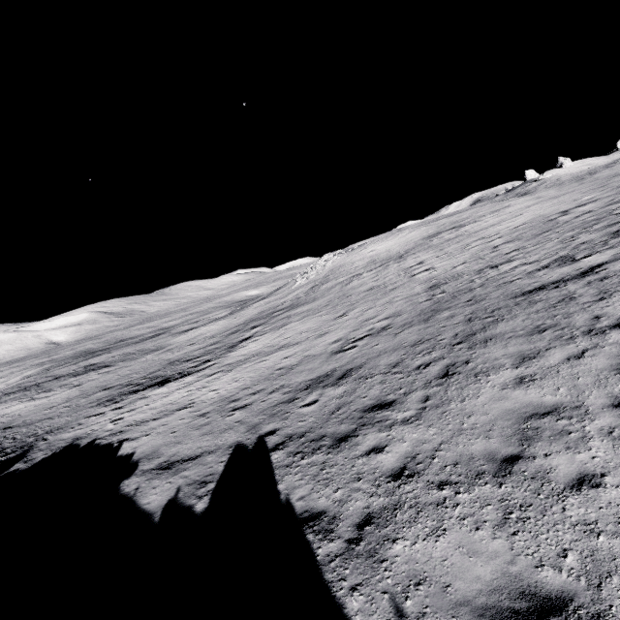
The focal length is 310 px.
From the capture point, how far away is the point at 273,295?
154ft

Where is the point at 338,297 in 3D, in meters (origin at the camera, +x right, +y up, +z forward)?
(2.49, 1.06, 27.05)

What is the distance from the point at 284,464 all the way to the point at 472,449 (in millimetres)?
4873

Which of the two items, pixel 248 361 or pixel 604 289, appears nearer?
pixel 604 289

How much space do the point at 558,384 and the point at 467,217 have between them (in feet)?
120

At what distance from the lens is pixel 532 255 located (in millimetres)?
16828

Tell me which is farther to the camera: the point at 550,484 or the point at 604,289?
the point at 604,289

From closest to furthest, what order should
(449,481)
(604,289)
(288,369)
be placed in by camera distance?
(449,481)
(604,289)
(288,369)

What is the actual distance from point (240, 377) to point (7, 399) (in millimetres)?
34270

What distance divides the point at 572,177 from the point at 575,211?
31127 millimetres

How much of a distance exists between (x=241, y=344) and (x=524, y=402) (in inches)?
838

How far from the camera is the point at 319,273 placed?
4459cm

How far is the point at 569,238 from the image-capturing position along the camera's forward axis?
55.0ft

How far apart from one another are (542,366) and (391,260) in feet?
83.0

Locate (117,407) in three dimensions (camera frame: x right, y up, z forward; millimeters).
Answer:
(-12552, -6355, 20234)

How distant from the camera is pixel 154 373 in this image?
26.8 m

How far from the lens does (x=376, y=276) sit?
1126 inches

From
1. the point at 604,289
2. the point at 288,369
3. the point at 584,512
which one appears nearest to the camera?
the point at 584,512

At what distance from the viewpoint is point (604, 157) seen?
230 ft

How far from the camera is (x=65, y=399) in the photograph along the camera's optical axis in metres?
27.2

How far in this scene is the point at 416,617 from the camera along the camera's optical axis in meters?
4.41

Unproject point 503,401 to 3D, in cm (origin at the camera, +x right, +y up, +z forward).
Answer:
(490, -232, 787)

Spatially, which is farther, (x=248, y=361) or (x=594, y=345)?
(x=248, y=361)
